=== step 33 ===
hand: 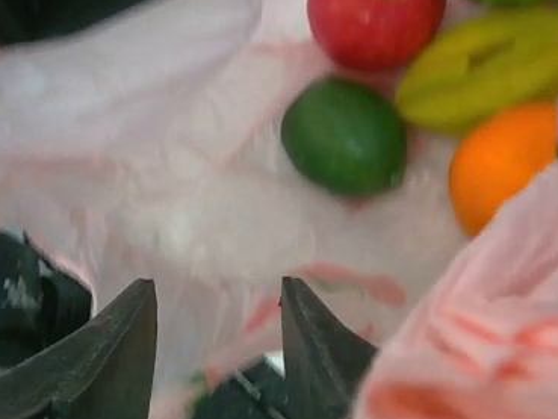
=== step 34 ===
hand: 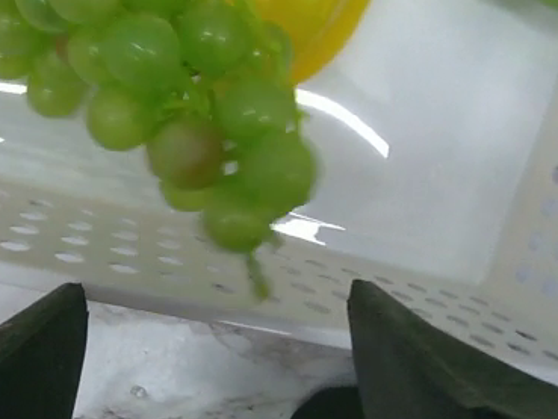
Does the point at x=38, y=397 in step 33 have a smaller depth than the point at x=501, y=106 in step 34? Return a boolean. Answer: True
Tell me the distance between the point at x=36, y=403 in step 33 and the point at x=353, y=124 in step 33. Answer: 0.278 meters
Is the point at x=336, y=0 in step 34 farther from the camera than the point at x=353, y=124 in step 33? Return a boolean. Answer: False
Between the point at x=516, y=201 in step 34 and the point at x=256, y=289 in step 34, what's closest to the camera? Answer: The point at x=256, y=289 in step 34
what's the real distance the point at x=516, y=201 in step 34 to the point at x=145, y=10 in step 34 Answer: 0.185 meters
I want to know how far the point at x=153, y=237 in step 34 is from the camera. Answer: 0.204 meters
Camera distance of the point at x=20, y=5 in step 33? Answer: 0.152 meters
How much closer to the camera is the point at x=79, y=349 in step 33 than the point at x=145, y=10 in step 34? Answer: 0.059 meters
